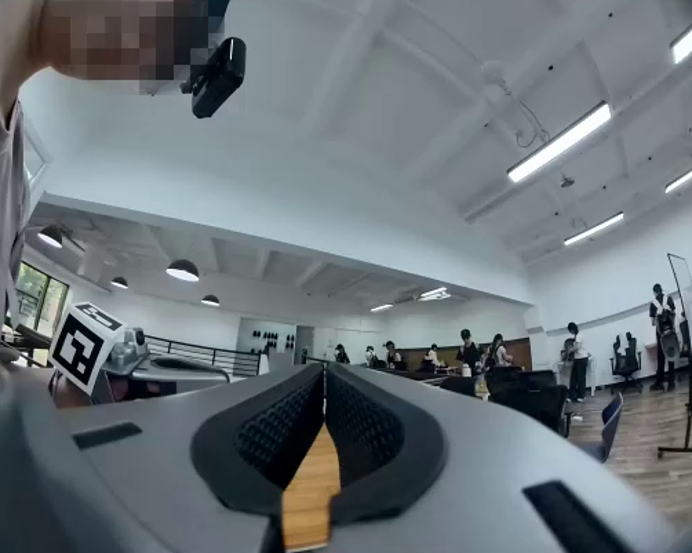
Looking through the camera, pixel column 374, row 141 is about 233.5 cm away.
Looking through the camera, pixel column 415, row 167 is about 262.3 cm away.
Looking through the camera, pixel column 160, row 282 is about 475.7 cm away.
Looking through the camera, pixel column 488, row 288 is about 302.4 cm away.
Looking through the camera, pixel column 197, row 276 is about 274.5 cm away.
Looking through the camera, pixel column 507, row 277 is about 349.5 cm away.
